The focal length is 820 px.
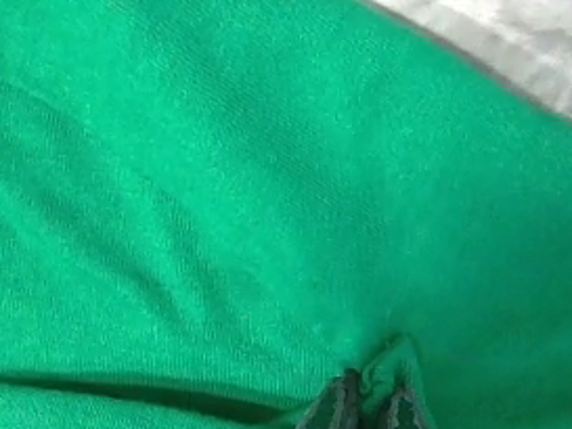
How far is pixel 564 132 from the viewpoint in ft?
0.43

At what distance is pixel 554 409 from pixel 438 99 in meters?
0.06

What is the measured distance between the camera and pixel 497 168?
0.440 feet

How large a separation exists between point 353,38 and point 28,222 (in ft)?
0.22

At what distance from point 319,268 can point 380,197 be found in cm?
1.7

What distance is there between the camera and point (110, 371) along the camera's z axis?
16.1 cm

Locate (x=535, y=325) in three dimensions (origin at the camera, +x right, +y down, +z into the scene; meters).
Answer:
(0.043, 0.019, 0.137)

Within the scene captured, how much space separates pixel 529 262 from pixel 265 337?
5.0 centimetres

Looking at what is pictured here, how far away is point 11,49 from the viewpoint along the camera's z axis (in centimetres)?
14.9

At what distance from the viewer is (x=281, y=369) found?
0.499 feet

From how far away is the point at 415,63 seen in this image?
0.439 feet

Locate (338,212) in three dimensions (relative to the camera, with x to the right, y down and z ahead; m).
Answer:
(0.009, 0.000, 0.141)

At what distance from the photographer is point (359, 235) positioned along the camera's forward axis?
142mm

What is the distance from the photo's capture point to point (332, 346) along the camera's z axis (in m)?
0.15

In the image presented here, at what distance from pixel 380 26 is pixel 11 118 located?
0.07 m

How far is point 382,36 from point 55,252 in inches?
2.79

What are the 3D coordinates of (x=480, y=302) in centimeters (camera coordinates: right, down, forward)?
(3.4, 1.5, 13.9)

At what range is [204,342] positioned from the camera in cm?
15.4
